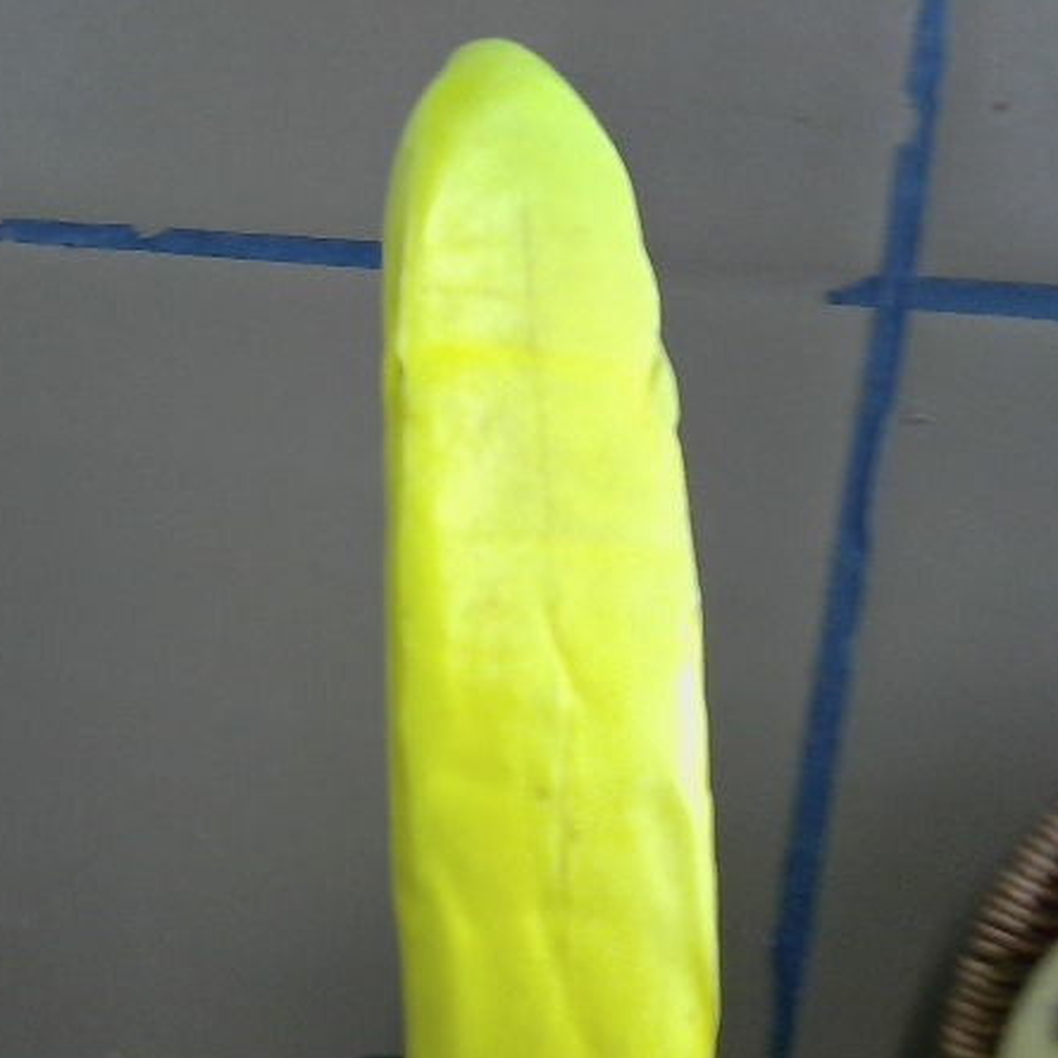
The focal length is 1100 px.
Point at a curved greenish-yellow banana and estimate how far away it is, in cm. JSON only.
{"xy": [551, 808], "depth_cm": 12.0}
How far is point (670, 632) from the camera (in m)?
0.13
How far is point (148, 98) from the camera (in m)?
0.43
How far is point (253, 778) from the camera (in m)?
0.37
